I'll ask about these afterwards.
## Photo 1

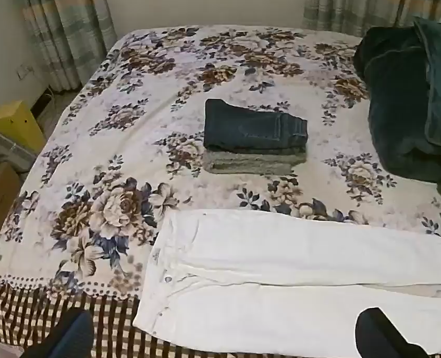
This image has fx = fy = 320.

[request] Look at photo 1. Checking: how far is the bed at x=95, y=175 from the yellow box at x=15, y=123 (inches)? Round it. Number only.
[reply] 38
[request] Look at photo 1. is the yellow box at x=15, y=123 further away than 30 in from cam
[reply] Yes
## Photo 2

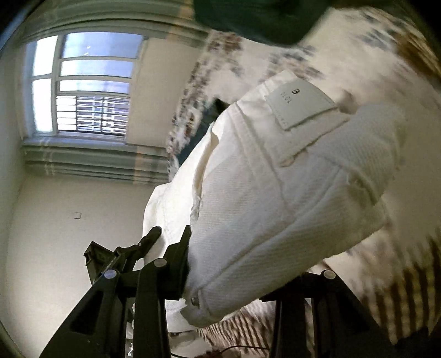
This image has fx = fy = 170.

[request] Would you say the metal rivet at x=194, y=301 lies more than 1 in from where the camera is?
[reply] Yes
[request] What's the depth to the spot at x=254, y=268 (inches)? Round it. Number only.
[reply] 3
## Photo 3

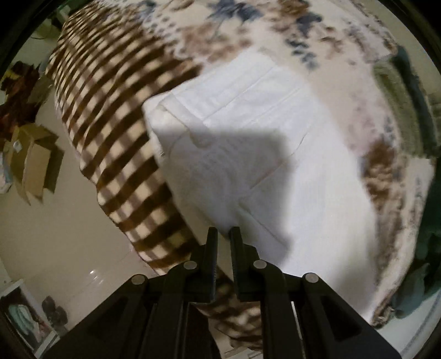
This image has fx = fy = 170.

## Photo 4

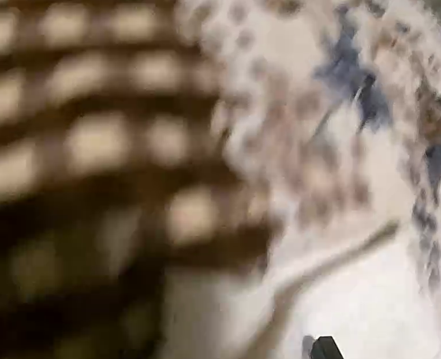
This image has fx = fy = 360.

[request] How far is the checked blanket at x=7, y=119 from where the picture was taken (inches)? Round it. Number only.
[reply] 4
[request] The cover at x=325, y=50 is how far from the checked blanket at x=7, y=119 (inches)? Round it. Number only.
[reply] 8
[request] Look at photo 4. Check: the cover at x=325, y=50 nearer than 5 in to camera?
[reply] No
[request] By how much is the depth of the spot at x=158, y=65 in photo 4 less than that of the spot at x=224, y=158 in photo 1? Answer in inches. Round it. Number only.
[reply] 31
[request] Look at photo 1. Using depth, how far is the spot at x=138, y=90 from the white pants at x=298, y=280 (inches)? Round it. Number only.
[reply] 39
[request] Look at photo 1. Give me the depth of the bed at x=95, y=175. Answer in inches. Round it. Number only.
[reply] 41
